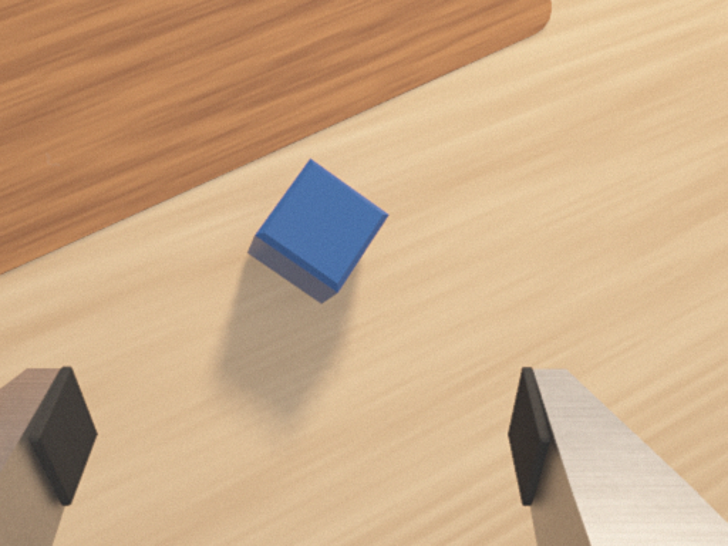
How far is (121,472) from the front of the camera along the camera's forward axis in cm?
15.3

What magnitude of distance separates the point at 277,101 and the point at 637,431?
0.132 metres

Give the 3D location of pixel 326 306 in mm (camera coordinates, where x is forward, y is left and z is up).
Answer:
(171, 10, -8)

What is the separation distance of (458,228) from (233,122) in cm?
6.5

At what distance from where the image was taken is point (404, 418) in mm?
171

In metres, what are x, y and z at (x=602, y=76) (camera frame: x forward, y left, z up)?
(0.204, -0.072, 0.059)

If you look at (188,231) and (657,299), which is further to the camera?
(657,299)

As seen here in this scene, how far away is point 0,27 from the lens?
0.532ft

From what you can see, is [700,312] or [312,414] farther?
[700,312]

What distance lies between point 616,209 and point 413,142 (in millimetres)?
64

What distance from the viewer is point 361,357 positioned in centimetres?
17.1

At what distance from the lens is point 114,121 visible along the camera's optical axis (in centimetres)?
16.5

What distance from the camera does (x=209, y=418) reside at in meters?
0.159

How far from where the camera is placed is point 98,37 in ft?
0.550

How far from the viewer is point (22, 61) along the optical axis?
0.162 metres

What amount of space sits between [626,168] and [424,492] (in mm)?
111

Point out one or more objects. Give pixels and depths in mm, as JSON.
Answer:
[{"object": "cube", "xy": [317, 232], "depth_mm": 150}]
